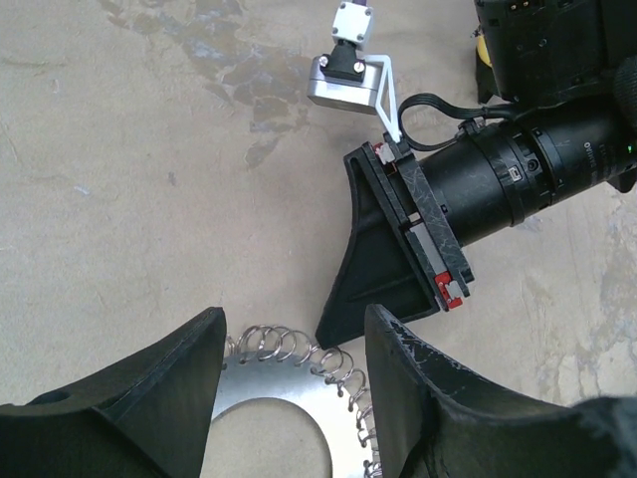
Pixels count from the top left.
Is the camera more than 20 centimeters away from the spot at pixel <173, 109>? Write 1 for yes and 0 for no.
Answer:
1
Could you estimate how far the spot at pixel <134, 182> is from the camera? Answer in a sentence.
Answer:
The camera is 26.9 centimeters from the spot at pixel <134, 182>.
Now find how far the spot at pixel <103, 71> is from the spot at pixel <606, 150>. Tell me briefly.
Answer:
Just about 30.4 centimeters.
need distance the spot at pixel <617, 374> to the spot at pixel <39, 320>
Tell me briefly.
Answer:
Close to 43.6 centimeters.
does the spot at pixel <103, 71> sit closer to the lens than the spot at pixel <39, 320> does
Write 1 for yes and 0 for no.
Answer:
0
